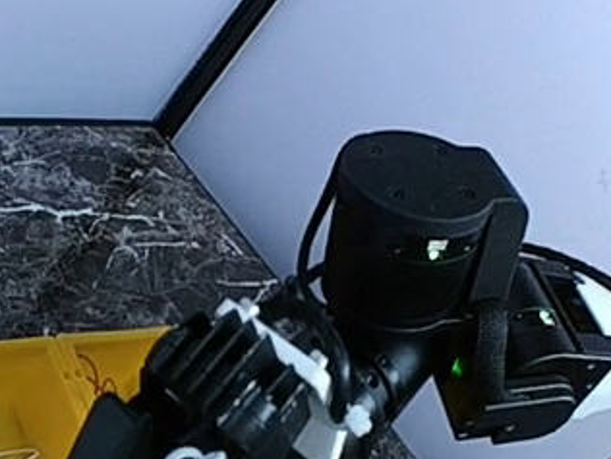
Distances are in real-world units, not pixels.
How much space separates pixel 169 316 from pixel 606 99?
0.564 metres

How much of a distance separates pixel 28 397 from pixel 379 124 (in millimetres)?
592

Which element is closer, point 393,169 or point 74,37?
point 393,169

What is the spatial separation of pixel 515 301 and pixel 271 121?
0.709 metres

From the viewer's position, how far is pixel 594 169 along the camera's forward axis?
2.466 feet

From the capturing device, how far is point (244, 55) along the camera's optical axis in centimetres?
97.3

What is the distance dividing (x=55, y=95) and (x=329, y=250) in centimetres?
66.6

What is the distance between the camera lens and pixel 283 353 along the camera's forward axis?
161 mm

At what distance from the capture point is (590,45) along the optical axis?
0.736m

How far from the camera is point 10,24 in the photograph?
654 millimetres

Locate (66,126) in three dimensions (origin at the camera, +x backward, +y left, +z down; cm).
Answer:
(-80.6, 30.2, -13.5)

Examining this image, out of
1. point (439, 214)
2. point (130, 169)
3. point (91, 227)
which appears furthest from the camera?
point (130, 169)

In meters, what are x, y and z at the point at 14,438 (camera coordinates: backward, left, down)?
(-0.444, 0.214, 0.156)

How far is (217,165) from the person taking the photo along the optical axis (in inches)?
40.05

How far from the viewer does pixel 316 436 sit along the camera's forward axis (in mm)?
232

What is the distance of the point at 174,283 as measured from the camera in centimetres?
72.6

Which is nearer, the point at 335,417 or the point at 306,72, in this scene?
the point at 335,417

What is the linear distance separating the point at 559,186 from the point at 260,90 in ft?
1.470

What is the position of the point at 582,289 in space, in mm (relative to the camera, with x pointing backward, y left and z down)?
(-324, -144, 28)

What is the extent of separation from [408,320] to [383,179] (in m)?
0.053

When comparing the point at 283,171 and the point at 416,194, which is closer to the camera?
the point at 416,194

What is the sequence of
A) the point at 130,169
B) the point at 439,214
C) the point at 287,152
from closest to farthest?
the point at 439,214 < the point at 130,169 < the point at 287,152

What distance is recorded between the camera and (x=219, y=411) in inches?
5.92
